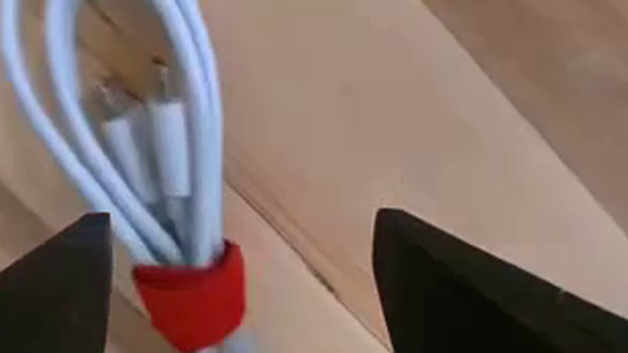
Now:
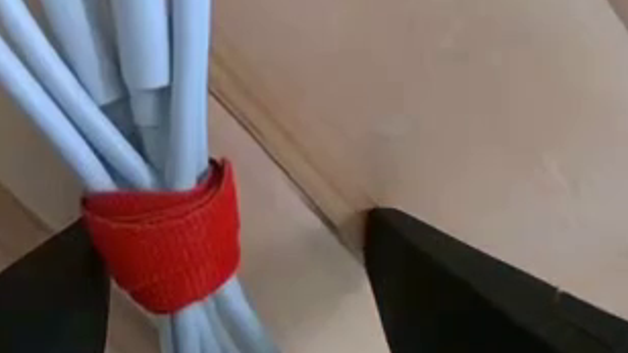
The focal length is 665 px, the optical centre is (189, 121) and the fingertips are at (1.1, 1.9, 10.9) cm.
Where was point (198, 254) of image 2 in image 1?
[213, 311]
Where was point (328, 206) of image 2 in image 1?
[330, 276]
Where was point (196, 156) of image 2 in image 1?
[212, 242]
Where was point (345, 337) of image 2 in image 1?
out of view
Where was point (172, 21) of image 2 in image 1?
[192, 152]
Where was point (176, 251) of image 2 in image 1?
[197, 309]
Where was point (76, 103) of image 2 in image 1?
[128, 203]
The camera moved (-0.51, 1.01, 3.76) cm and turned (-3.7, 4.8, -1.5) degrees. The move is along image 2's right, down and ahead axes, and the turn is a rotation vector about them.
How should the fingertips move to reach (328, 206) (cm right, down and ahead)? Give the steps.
Same point in image 1: (330, 276)
Lens distortion: small
Corrected for the turn = (330, 276) rotated by (3.7, -4.8, 1.5) degrees = (268, 232)
Parallax in x = 268 - 328 = -60 px
Pixels from centre = 268 - 189 = 79 px
Depth = (focal length × move right - pixels from centre × move ahead) / parallax = (665 × (-0.51) - 79 × 3.76) / (-60) = (-339.15 - 297.04) / (-60) = -636.19 / (-60) = 10.6 cm
Right of the camera = (x - centre x) × depth / focal length = (328 - 189) × 10.6 / 665 = 2.2 cm
Down from the camera = (y - centre y) × depth / focal length = (206 - 121) × 10.6 / 665 = 1.4 cm
From the fingertips = (right, down, depth) - fingertips = (2.2, 1.4, 10.6) - (1.1, 1.9, 10.9) = (1.1, -0.5, -0.3) cm
Between the fingers? yes
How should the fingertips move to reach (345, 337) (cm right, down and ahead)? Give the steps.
Same point in image 1: out of view, so can't triangulate
Estimated depth ≈ 11.9 cm
Right of the camera = (x - centre x) × depth / focal length = (345 - 189) × 11.9 / 665 = 2.8 cm
Down from the camera = (y - centre y) × depth / focal length = (337 - 121) × 11.9 / 665 = 3.9 cm
From the fingertips = (right, down, depth) - fingertips = (2.8, 3.9, 11.9) - (1.1, 1.9, 10.9) = (1.7, 2.0, 1.0) cm
Between the fingers? no
